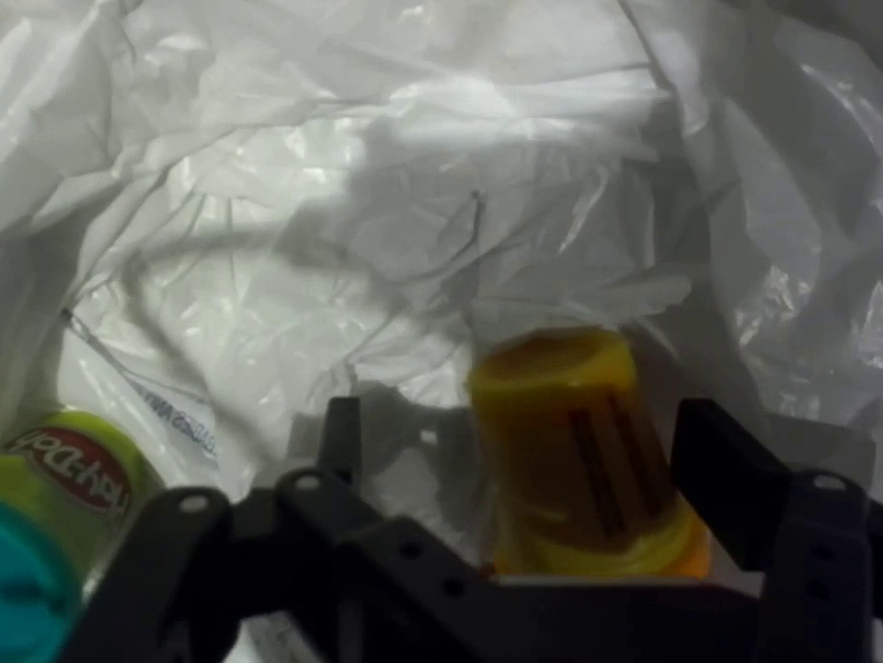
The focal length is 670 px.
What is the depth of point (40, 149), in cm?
13.8
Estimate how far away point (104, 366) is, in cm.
18.5
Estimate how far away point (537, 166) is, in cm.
15.5
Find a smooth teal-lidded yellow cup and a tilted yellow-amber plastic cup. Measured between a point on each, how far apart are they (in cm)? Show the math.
Smooth teal-lidded yellow cup: at (0, 557), depth ~ 15.1 cm
Tilted yellow-amber plastic cup: at (579, 470), depth ~ 13.8 cm
Offset across the image ~ 12.8 cm
Depth offset = 15.1 - 13.8 = 1.3 cm
Distance = sqrt(offset across the image**2 + depth offset**2) = sqrt(12.8**2 + 1.3**2) = 12.9 cm
